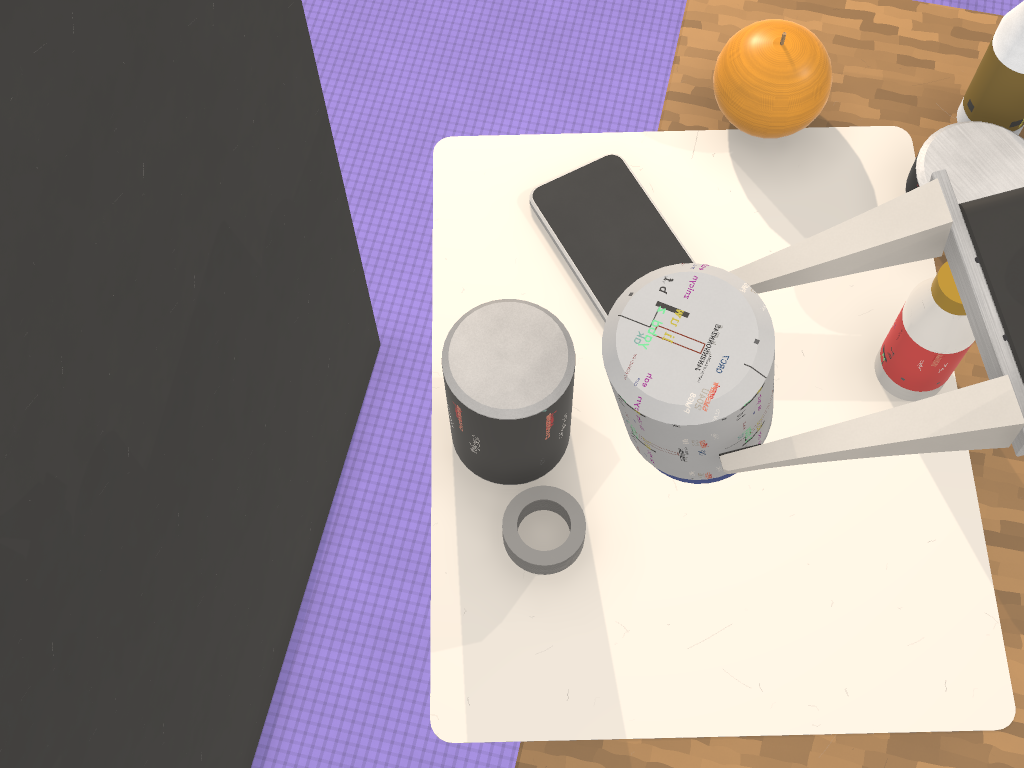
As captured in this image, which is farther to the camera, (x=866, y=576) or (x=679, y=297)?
(x=866, y=576)

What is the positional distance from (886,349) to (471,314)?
266mm

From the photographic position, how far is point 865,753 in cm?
73.0

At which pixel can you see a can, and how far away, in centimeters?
[509,390], 70.5 centimeters

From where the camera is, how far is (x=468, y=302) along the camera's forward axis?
0.854 meters

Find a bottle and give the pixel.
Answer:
(925,340)

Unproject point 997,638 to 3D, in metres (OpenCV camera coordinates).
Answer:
(0.282, 0.148, 0.756)

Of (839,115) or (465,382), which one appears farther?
(839,115)

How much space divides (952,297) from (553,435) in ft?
0.773

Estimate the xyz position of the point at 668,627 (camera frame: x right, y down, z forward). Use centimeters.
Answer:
(9.2, 14.3, 76.1)

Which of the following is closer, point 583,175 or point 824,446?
point 824,446

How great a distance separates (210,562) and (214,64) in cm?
47.1

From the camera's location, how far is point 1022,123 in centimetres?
88.4

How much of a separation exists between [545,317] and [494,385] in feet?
0.165

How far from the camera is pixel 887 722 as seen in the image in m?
0.737

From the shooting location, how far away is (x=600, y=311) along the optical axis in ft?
2.764

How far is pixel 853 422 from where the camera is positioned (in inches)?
20.03

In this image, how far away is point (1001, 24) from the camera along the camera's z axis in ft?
2.721

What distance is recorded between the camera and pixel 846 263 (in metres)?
0.536
